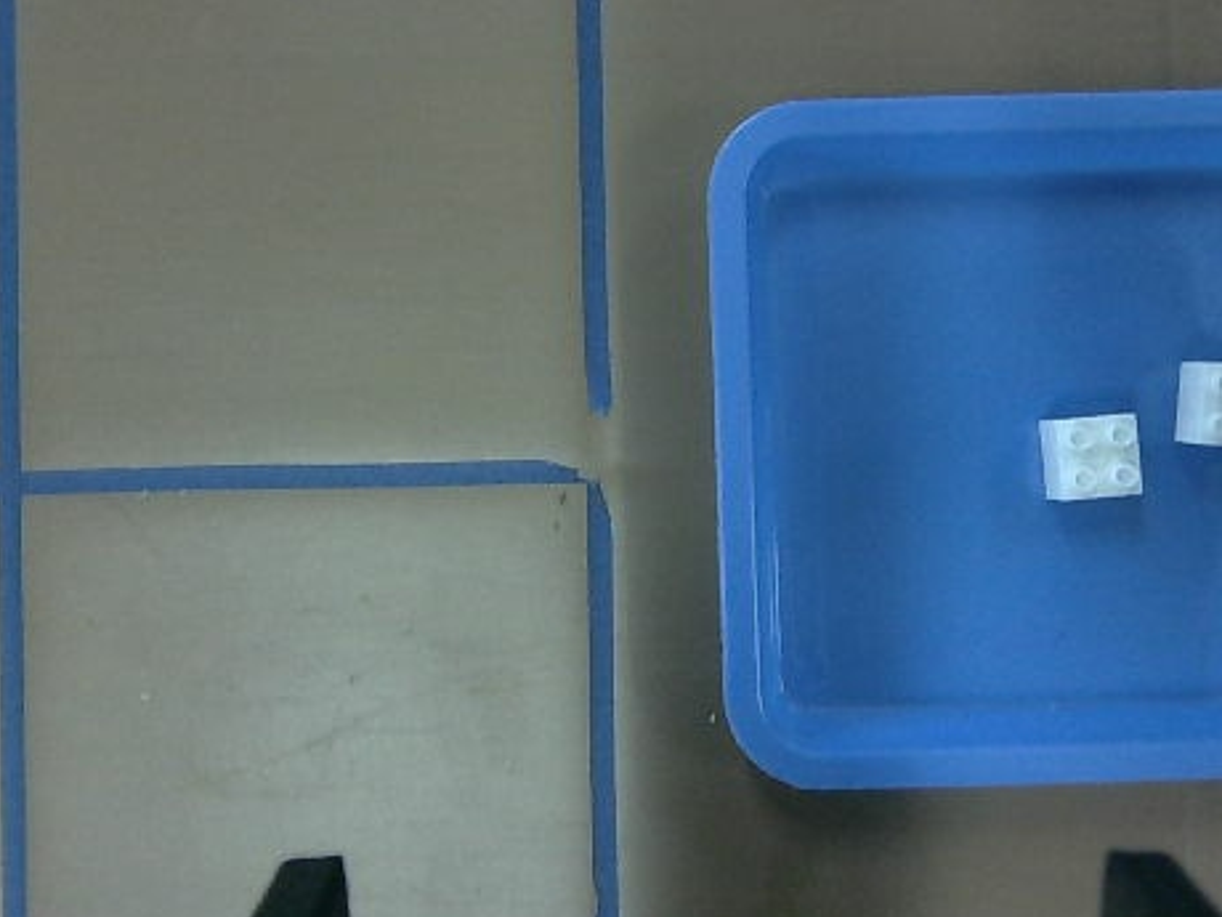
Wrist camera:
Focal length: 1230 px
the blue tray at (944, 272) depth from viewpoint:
50.0 cm.
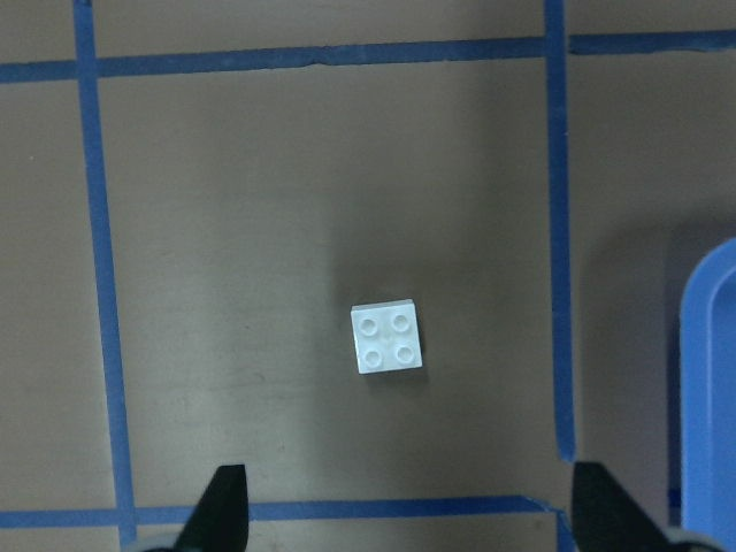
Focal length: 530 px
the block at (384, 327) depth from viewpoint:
26.3 cm.
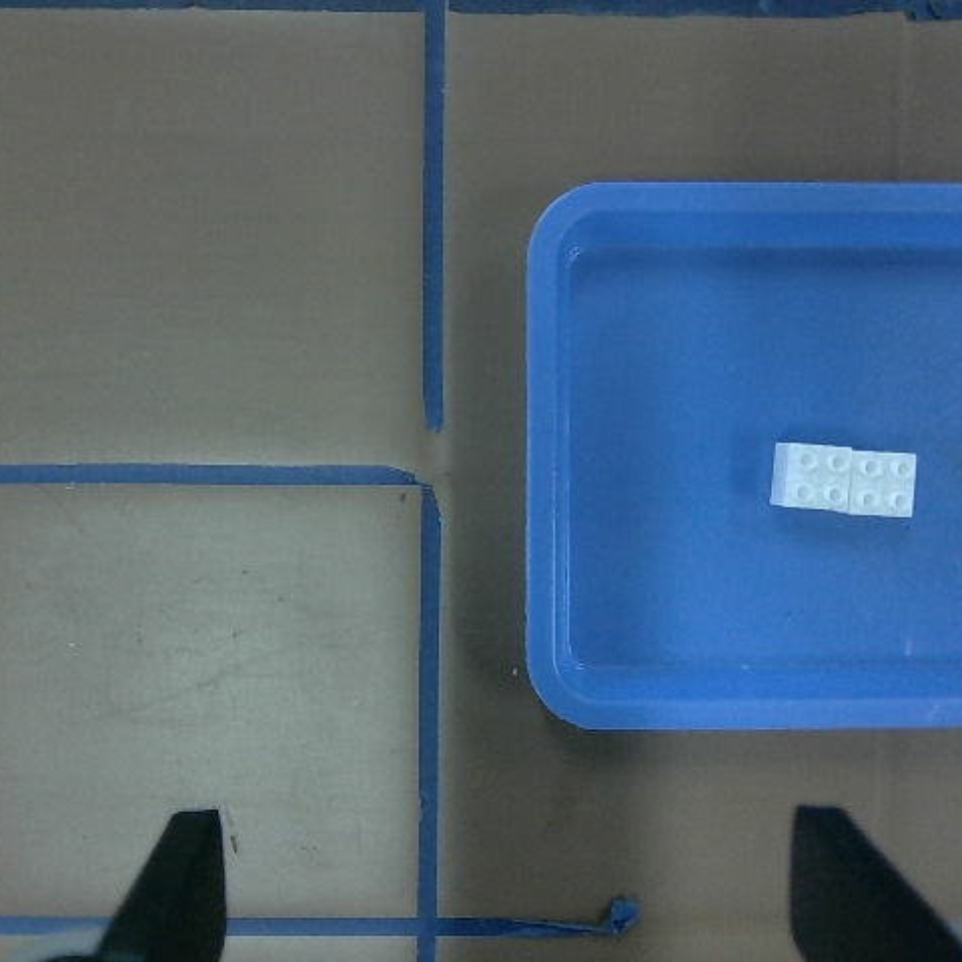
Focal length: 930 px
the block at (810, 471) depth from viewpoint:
46.1 cm.
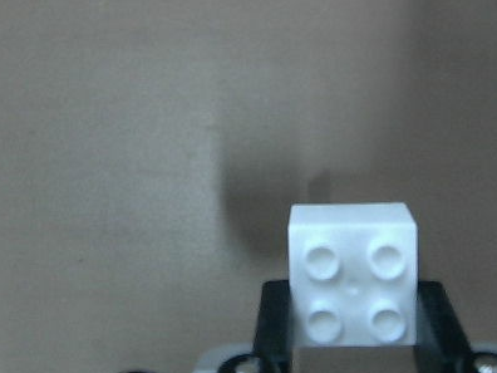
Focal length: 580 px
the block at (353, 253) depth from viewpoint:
13.9 cm.
